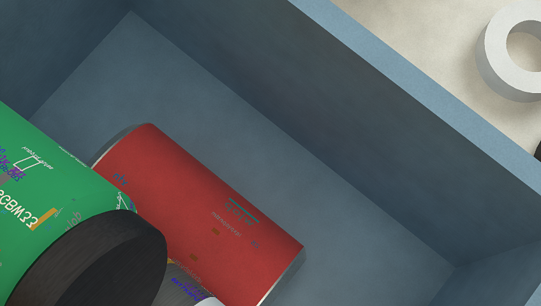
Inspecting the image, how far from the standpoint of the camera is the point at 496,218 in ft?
1.145

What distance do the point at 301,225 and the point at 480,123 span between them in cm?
17.6

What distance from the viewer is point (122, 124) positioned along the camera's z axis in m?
0.467

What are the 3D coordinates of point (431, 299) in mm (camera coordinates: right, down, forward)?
(89, 81, 453)

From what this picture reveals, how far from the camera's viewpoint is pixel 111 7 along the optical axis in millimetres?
457

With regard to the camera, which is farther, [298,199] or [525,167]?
[298,199]

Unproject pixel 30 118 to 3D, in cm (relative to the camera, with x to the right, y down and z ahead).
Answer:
(-13.6, -2.0, 46.5)

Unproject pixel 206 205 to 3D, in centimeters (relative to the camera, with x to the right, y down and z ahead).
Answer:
(-3.0, 2.5, 38.9)

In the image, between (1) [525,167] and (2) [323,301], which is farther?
(2) [323,301]

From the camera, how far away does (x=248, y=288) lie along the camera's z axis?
37.6cm

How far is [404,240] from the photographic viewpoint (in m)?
0.460

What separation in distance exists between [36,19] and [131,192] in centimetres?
9.5

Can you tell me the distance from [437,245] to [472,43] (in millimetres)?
129

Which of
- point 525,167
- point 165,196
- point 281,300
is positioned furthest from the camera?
point 281,300

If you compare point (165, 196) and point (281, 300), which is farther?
point (281, 300)

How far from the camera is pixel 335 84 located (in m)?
0.349

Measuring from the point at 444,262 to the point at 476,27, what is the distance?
145 millimetres

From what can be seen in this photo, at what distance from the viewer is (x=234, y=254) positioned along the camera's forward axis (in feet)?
1.249

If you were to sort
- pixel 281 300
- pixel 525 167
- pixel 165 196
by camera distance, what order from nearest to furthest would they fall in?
pixel 525 167 < pixel 165 196 < pixel 281 300

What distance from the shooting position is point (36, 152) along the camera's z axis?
28.1 centimetres

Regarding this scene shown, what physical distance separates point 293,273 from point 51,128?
17.0 centimetres

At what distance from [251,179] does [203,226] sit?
0.280ft

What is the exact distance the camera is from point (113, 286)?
0.900 feet
